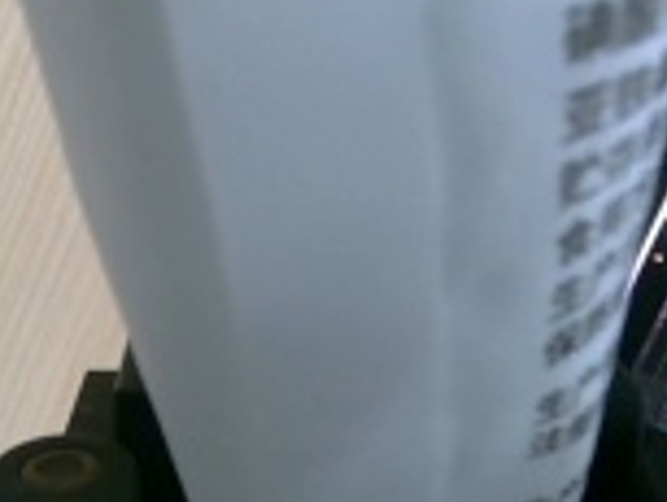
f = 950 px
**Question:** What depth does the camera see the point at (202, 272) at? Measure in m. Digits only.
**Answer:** 0.055

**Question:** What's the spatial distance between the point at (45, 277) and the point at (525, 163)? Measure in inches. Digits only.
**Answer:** 12.2

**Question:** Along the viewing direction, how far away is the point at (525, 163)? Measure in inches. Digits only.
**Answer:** 2.1

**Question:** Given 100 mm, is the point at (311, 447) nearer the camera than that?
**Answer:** yes

